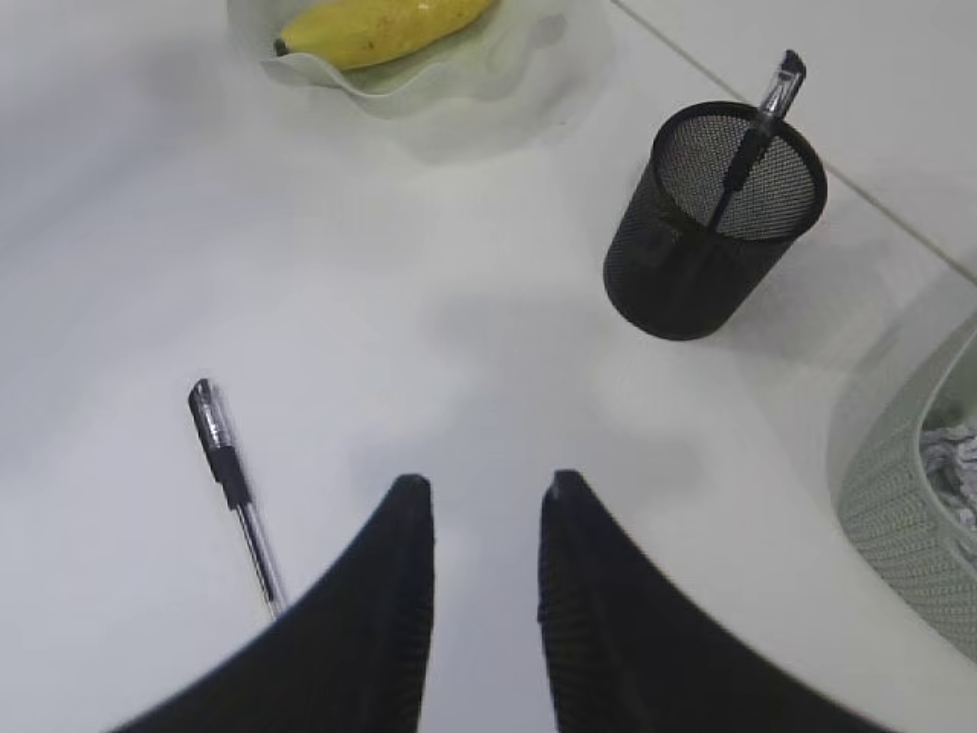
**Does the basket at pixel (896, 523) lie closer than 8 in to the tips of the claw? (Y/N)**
N

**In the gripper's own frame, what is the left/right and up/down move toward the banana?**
2.8 in to the left; 2.0 in up

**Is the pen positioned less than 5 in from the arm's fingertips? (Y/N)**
N

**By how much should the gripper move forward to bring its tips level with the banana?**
15.6 in

